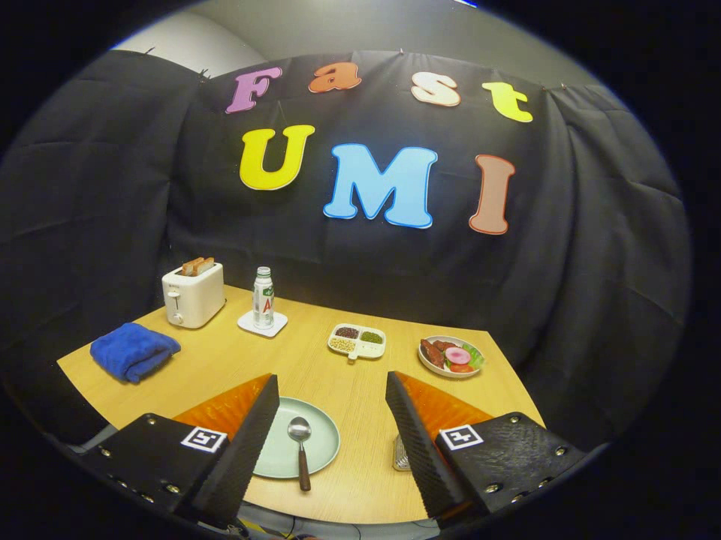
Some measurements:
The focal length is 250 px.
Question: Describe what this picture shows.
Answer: A two-jawed gripper faces a wooden table with a toaster, a bottle, a blue towel, a plate with a spoon and dishes of food, in front of a black curtain with colorful letters spelling "Fast UMI".

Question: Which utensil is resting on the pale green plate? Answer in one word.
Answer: Spoon

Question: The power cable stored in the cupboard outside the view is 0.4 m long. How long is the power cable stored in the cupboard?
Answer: 0.4 m

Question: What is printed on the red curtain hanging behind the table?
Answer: The curtain is black, with colorful letters on it.

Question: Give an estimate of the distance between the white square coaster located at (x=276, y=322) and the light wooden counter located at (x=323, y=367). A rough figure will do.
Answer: 252 millimeters

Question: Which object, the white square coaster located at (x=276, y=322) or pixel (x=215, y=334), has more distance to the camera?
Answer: The white square coaster located at (x=276, y=322)

